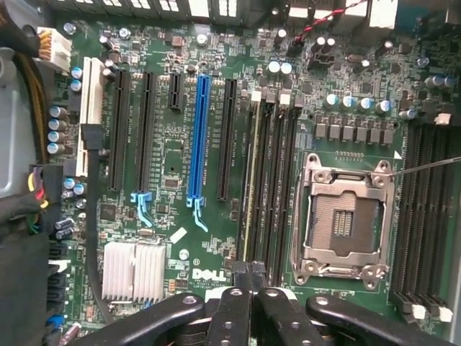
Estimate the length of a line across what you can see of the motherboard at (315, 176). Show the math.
Real size ≈ 30.2 cm
Edge pixels: (65, 176), (454, 176)
Size in the image = 454 − 65 = 389 px
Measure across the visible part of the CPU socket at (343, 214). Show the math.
Real size ≈ 8.4 cm
Edge pixels: (338, 277), (347, 169)
Size in the image = √((347 − 338)² + (277 − 169)²) = 108 px
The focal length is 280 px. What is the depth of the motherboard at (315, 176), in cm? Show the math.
Distance from the camera = focal length × real size ÷ size in the image = 280 × 30.2 ÷ 389 = 21.7 cm
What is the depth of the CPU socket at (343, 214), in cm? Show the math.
Distance from the camera = focal length × real size ÷ size in the image = 280 × 8.4 ÷ 108 = 21.8 cm
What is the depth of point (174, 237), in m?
0.221
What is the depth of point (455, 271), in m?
0.220
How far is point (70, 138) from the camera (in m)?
0.216
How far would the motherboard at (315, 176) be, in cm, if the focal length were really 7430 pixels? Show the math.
Distance from the camera = focal length × real size ÷ size in the image = 7430 × 30.2 ÷ 389 = 576.8 cm
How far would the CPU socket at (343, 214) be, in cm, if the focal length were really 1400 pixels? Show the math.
Distance from the camera = focal length × real size ÷ size in the image = 1400 × 8.4 ÷ 108 = 108.9 cm
